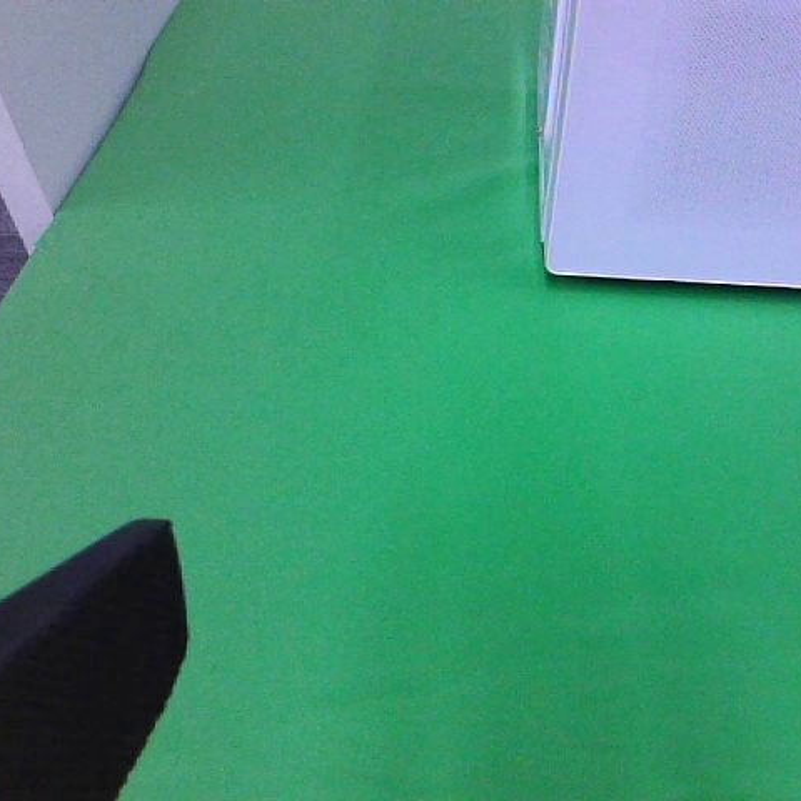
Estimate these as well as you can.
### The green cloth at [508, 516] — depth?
41.7cm

